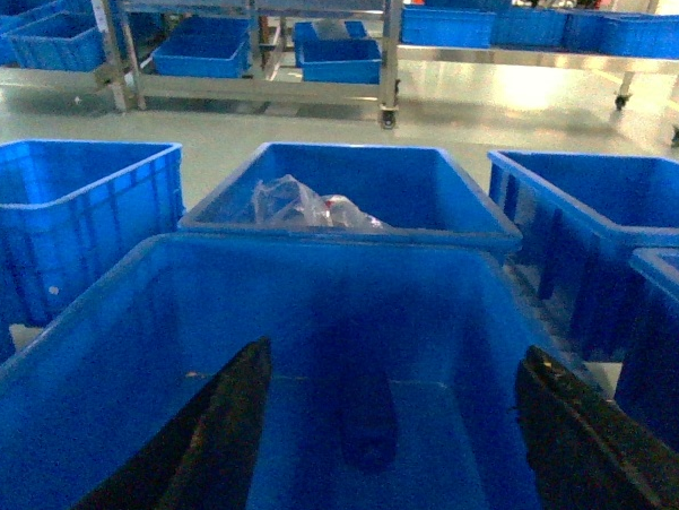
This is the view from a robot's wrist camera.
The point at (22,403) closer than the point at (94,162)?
Yes

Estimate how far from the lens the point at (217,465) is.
7.3 cm

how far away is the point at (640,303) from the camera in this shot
42.1 cm

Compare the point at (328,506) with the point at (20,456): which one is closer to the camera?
The point at (20,456)

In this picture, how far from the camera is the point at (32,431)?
26.2 cm

